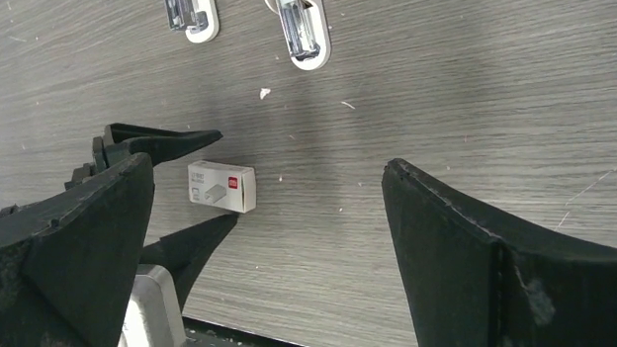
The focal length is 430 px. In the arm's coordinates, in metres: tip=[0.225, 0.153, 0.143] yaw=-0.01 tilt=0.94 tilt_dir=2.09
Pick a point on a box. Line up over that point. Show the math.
Box: at (220, 186)
Where the gripper would land: (395, 126)
Error right in the picture ≈ -0.125 m
Error up in the picture ≈ -0.052 m
Picture right, in the arm's axes = (cos(yaw), sin(yaw)) = (cos(-0.01), sin(-0.01)) = (1.000, -0.010)
Picture up, in the arm's axes = (-sin(yaw), cos(yaw)) = (0.010, 1.000)
Move = error right × picture right + error up × picture up = -0.125 × (1.000, -0.010) + (-0.052) × (0.010, 1.000) = (-0.126, -0.051) m
Goal = tip + move = (0.225, 0.153) + (-0.126, -0.051) = (0.099, 0.102) m
Length of the move = √((-0.126)² + (-0.051)²) = 0.136 m
Already lined up (within 0.02 m)? 0.136 ≥ 0.02, so no
